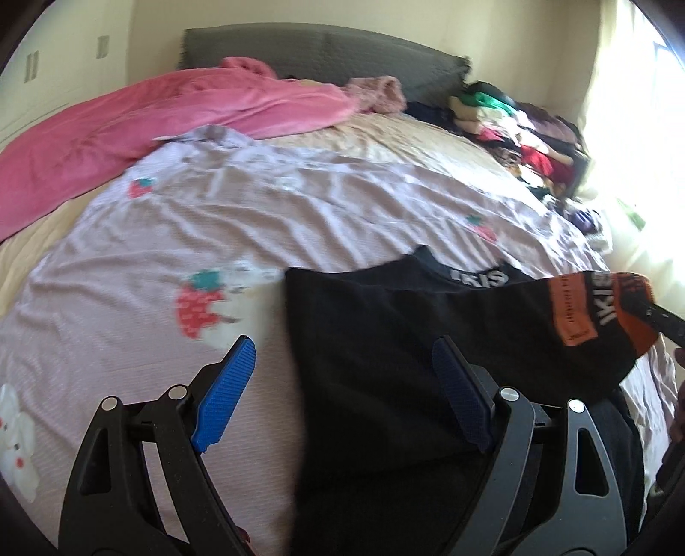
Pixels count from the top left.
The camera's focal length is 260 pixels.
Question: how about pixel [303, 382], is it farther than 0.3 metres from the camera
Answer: no

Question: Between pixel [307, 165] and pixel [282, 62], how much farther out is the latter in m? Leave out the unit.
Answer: 0.932

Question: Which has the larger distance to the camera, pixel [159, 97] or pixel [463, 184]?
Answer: pixel [159, 97]

